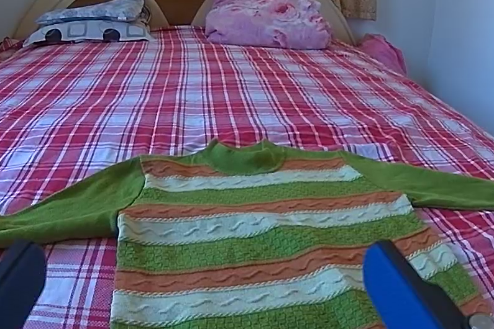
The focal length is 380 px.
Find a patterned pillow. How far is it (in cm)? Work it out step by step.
Pixel: (245, 19)
Endpoints: (206, 16), (328, 24)
Span in the image = √((328 - 206)² + (24 - 16)²) = 122 px
Physical span ≈ 54.8 cm
Depth = focal length × physical span / span in the image = 380 × 54.8 / 122 = 170.7 cm
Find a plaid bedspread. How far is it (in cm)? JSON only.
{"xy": [56, 115], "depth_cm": 81.6}
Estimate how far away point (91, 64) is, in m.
1.25
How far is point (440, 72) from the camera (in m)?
2.00
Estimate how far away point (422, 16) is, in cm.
199.2
